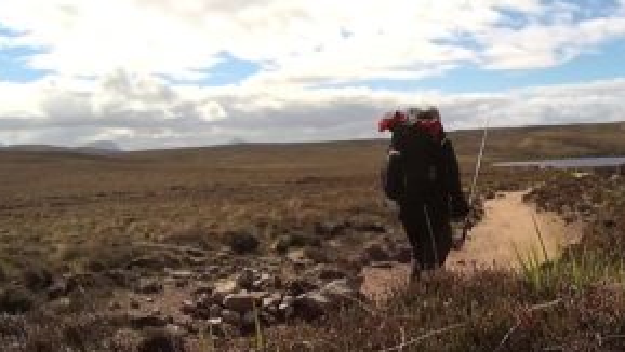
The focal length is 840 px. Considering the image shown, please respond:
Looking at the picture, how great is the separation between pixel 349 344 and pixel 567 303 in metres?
1.11

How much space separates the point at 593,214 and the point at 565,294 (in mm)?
15871

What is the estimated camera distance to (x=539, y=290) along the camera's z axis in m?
4.64

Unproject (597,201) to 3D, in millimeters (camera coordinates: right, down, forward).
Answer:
(7894, 709, 22435)

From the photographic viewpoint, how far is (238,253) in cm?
1810

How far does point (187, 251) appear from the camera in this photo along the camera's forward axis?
17408mm

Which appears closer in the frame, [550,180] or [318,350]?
[318,350]

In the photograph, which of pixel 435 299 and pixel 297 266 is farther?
pixel 297 266

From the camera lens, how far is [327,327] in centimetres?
499

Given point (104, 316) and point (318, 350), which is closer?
point (318, 350)

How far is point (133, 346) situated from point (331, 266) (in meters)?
8.13

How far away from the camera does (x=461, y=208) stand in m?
8.30

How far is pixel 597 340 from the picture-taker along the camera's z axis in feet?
11.3

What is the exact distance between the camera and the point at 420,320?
4.48m

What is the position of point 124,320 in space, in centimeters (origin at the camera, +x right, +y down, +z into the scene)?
(-213, 167, 997)

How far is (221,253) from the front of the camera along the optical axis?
1756 cm

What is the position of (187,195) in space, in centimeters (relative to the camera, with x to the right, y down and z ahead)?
(-791, 130, 5563)

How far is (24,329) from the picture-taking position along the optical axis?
8791 millimetres

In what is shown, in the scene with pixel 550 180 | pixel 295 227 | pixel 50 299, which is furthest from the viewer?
pixel 550 180

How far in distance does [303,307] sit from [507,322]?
3.91 m

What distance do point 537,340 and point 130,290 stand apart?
10.5 metres

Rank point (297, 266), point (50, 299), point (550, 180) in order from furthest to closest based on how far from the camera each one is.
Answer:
point (550, 180) > point (297, 266) > point (50, 299)

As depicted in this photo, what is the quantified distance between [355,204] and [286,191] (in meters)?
22.3
